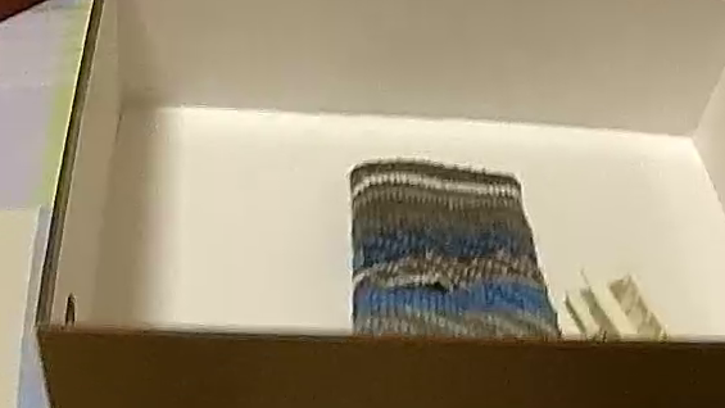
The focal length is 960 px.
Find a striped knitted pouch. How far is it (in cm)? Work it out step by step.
Position in the image: (443, 248)
Edges: (352, 248), (535, 248)
Apparent size = 535 - 352 = 183 px
Actual size ~ 8.7 cm
Distance from the camera = focal length * actual size / apparent size = 960 * 8.7 / 183 = 45.6 cm
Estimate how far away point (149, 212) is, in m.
0.456
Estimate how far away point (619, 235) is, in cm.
48.7
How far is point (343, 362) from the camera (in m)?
0.283
